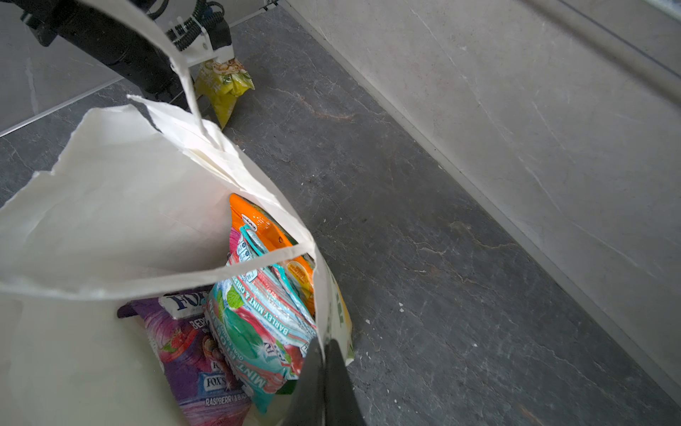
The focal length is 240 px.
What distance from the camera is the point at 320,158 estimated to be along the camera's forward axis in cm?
41.6

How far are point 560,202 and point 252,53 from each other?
0.586m

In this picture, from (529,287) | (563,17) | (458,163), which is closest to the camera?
(563,17)

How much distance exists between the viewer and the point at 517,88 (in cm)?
29.1

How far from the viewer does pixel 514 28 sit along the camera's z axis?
0.263 meters

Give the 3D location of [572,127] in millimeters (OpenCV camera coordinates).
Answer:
(275, -90, 268)

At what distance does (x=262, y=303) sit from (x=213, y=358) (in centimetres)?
7.9

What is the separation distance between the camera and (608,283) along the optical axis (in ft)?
1.075

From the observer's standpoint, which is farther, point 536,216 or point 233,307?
point 536,216

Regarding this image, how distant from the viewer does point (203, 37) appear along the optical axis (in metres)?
0.319

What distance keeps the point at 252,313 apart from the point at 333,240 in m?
0.190

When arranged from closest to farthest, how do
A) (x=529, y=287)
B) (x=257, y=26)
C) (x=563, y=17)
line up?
(x=563, y=17), (x=529, y=287), (x=257, y=26)

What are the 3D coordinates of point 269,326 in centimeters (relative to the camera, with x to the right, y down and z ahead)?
(-4.7, 8.5, 19.3)

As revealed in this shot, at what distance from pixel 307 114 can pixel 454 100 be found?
24.8 cm

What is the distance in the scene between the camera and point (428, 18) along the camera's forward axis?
0.332m

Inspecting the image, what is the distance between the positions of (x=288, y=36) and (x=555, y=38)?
0.464 metres

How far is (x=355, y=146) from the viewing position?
1.396 ft

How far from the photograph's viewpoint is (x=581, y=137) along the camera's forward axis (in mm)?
265

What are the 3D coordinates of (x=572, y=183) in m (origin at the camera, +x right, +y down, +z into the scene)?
(0.304, -0.035, 0.296)

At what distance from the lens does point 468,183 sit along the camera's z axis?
15.97 inches

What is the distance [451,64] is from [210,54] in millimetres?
340

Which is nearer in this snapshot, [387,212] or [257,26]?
[387,212]
